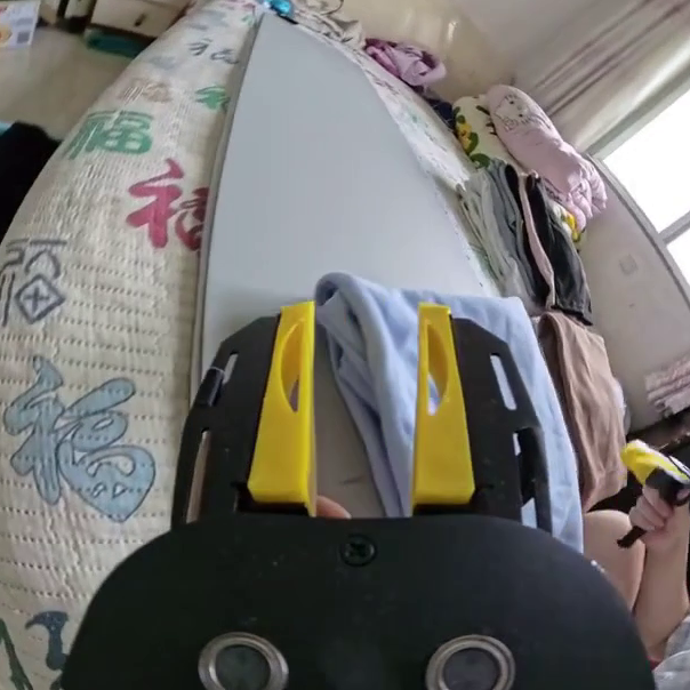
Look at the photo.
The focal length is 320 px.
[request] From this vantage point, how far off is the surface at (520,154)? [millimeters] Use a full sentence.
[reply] The depth of the surface at (520,154) is 1246mm.
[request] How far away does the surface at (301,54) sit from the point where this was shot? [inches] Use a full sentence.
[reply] The surface at (301,54) is at a depth of 25.8in.
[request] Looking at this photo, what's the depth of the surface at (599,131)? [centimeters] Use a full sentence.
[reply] The z-distance from the camera to the surface at (599,131) is 135.8cm.
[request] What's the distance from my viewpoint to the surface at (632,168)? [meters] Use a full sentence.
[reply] The depth of the surface at (632,168) is 1.384m.
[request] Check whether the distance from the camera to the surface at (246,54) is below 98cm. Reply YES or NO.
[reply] YES.
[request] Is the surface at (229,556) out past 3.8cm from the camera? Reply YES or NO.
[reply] YES.
